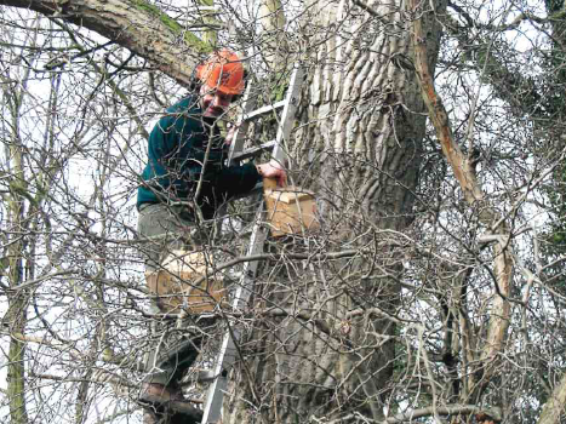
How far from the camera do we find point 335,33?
36.8ft

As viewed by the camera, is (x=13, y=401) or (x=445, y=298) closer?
(x=445, y=298)

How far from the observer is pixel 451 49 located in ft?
49.3

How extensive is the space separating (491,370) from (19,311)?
3069 millimetres

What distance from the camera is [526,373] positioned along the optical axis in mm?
9110

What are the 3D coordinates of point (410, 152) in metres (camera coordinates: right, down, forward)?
(0.76, -0.36, 12.16)

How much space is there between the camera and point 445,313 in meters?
9.78

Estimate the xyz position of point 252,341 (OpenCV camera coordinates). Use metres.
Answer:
(-0.16, 0.67, 10.50)

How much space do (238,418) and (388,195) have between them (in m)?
1.78

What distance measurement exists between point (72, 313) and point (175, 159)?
3.82 ft

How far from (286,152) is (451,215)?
4.29 feet

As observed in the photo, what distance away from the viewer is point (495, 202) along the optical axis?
36.3ft

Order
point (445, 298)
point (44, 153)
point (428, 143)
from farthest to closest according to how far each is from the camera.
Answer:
point (428, 143)
point (44, 153)
point (445, 298)

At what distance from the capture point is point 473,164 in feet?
33.4

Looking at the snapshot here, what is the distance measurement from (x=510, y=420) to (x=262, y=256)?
55.9 inches

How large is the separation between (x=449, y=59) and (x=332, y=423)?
5.77 m

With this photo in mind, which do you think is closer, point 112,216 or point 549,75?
point 112,216

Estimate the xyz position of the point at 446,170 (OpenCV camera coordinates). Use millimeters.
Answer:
(1093, -279, 13615)

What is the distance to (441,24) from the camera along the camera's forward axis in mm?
12314

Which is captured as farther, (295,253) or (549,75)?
(549,75)

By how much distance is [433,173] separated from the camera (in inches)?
534

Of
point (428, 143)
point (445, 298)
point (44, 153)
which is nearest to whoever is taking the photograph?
point (445, 298)

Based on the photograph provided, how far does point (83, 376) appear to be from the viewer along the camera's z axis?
10076mm
